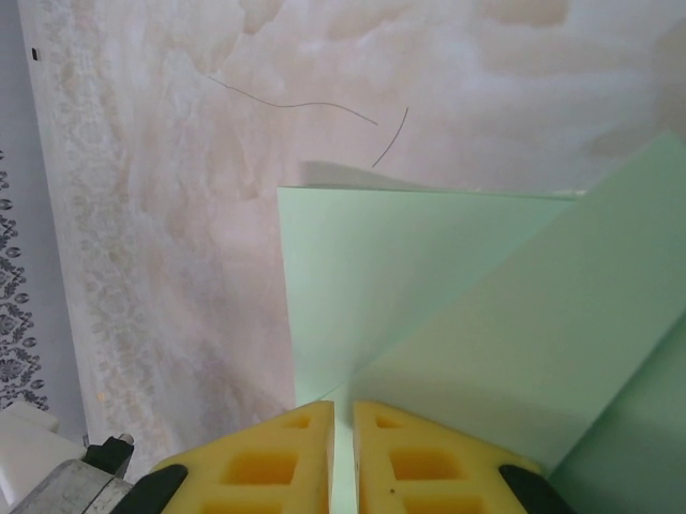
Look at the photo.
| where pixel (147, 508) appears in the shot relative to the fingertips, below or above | Below. |
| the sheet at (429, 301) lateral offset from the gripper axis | Right 1.5 cm. |
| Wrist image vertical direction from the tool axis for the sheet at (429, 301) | Up. |
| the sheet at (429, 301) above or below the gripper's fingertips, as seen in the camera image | Above. |
